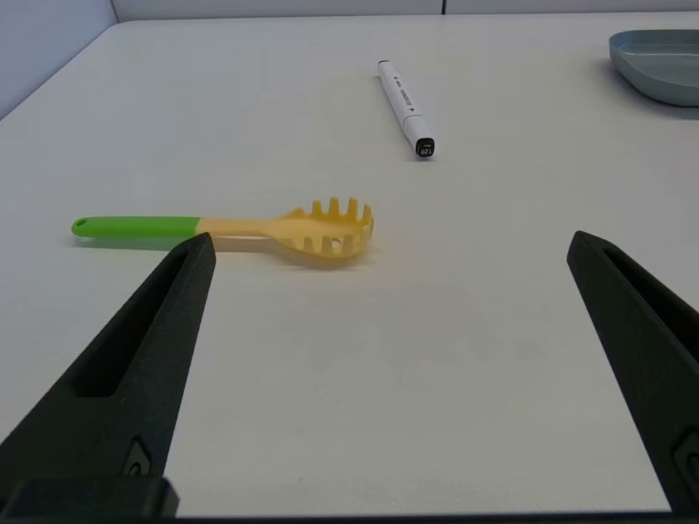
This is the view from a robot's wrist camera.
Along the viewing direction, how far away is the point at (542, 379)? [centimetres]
Approximately 19.6 cm.
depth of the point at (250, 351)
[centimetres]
Approximately 21.3 cm.
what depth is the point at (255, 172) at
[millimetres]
Approximately 323 mm.
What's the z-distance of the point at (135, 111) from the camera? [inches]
Approximately 15.7 in.
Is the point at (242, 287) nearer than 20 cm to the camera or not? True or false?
False.
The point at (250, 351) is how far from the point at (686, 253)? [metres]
Approximately 0.235 m.
